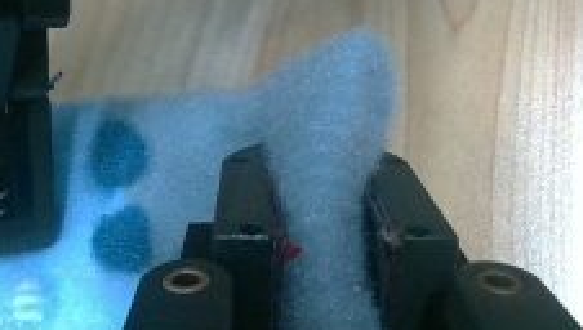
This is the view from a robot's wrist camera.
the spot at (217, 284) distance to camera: 69 mm.
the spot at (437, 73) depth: 145 mm.
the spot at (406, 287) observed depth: 76 mm.
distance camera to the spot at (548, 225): 125 mm.
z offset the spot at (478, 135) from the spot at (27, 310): 39 mm.
